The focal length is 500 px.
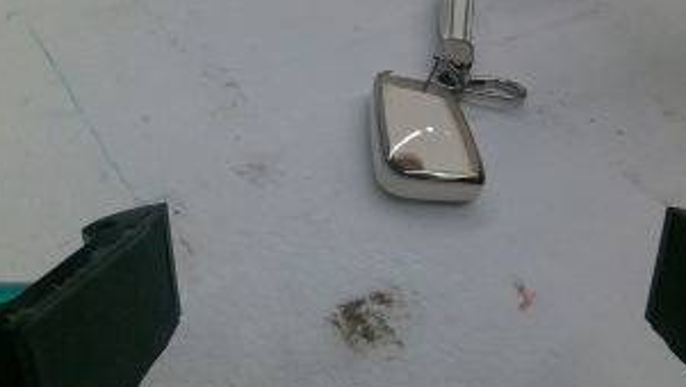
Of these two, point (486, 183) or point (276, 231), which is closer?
point (276, 231)

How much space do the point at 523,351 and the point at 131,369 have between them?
119 millimetres

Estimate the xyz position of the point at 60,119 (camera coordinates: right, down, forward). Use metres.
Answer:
(-0.112, -0.029, 0.200)

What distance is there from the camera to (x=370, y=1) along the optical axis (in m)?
0.297

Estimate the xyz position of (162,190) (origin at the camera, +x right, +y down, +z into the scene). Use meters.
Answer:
(-0.065, -0.001, 0.181)

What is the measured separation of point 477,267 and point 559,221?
4.5 cm

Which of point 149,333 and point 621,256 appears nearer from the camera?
point 149,333

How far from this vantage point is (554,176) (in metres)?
0.209

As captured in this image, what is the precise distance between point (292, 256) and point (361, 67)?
0.391ft

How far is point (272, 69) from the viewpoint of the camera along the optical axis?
0.238 meters

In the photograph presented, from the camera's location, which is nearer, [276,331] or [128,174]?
[276,331]

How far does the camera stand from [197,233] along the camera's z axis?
17.0 centimetres

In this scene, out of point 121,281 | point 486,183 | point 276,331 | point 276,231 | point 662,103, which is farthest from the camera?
point 662,103

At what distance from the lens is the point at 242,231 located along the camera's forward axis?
0.173 meters

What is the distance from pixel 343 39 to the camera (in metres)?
0.263

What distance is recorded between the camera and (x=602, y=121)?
24.1 cm

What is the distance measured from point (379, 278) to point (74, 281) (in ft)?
0.369

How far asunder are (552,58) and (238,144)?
0.187 metres

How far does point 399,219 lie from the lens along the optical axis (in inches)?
7.23

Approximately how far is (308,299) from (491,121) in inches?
5.03

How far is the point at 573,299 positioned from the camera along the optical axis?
16.8 cm

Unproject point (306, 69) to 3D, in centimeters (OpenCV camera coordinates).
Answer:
(-1.8, -6.0, 24.1)

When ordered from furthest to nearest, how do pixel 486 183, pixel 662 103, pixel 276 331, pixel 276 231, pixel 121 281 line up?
pixel 662 103 → pixel 486 183 → pixel 276 231 → pixel 276 331 → pixel 121 281
